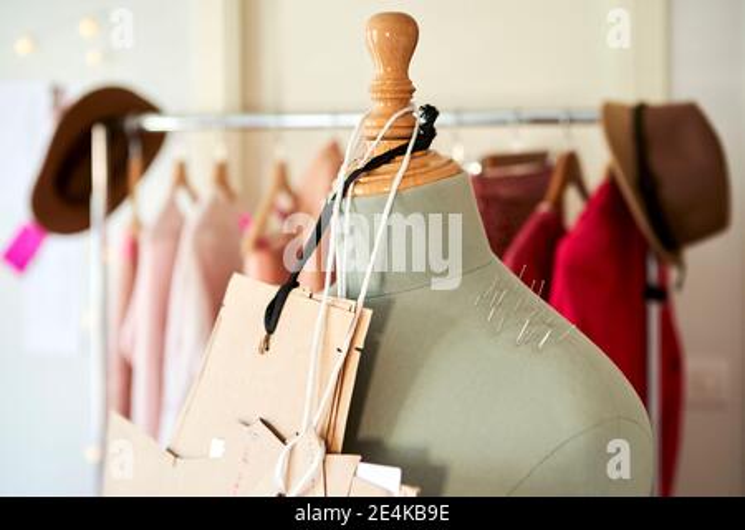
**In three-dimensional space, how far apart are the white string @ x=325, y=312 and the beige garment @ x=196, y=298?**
1.62 metres

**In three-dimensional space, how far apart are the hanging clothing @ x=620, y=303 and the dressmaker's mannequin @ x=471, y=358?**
1.43 metres

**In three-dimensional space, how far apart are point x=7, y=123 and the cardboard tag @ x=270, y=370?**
2.89 metres

